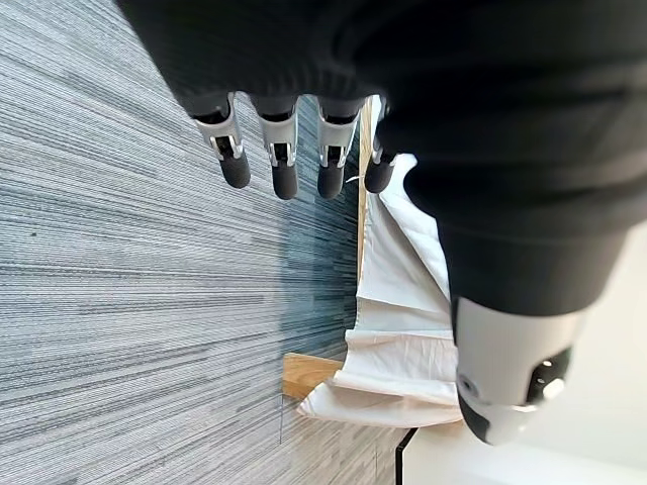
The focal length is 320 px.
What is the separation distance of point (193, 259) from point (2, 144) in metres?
0.349

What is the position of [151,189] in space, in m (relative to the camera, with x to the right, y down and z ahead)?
(-0.355, -0.141, 0.629)

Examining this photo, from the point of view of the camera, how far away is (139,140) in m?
0.607

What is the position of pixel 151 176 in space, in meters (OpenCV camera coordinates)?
(-0.354, -0.167, 0.628)

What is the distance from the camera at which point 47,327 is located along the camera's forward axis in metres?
0.499

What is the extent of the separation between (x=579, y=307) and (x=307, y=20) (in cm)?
8.5

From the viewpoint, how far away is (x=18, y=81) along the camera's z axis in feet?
1.504

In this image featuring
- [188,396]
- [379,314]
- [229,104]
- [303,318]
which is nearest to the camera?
[229,104]

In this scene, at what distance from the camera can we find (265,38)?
0.064 metres

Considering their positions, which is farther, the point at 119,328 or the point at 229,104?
the point at 119,328

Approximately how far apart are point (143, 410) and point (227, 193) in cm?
50.5

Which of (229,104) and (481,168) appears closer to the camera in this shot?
(481,168)

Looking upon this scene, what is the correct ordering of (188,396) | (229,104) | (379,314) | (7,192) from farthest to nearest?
(379,314) > (188,396) > (7,192) > (229,104)

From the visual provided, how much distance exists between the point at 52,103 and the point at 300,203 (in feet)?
2.129

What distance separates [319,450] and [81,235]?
3.421 ft

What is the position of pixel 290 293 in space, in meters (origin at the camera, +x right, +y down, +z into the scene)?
(-0.128, 0.105, 1.010)

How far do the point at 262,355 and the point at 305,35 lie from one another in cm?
92.0

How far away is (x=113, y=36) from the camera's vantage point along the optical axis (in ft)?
1.856

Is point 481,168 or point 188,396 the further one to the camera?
point 188,396

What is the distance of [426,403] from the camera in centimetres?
80.0

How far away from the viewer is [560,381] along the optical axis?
9.3cm

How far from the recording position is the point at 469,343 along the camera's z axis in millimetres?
94

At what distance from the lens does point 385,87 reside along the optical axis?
0.208 feet
